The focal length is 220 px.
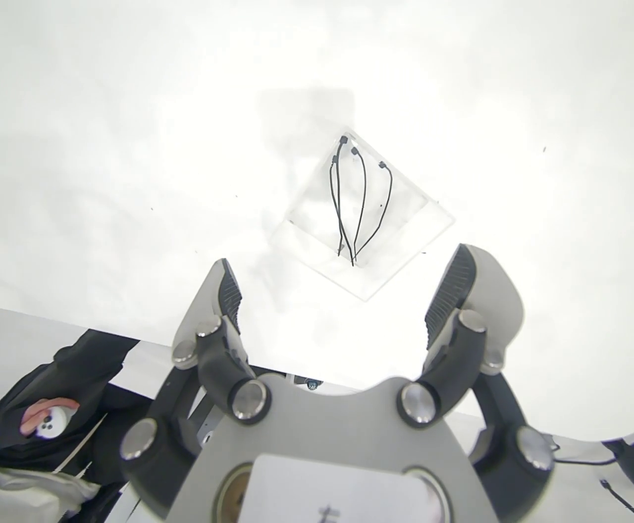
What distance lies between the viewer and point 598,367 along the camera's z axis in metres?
0.262

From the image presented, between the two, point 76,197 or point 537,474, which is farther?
point 76,197

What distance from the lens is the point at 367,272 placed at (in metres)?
0.214

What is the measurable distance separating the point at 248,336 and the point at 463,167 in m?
0.283

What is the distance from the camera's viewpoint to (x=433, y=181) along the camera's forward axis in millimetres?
170

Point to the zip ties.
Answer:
(364, 198)

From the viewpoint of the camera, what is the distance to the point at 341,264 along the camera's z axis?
210 mm

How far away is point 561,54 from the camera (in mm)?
131

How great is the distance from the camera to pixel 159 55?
0.463 ft

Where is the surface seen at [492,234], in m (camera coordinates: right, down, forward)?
(0.133, -0.009, 0.188)

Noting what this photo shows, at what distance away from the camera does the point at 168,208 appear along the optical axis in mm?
192

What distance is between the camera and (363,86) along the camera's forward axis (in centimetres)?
14.4

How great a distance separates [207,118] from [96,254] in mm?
188

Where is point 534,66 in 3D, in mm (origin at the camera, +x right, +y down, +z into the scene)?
(121, -109, 134)

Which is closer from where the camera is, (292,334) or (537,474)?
(537,474)

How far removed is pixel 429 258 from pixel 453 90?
0.417 ft

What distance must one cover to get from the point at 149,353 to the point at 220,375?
1.863 meters

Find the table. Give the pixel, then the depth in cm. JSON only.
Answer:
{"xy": [149, 148], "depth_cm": 16.9}

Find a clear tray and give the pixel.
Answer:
[406,233]

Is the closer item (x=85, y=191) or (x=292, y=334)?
(x=85, y=191)
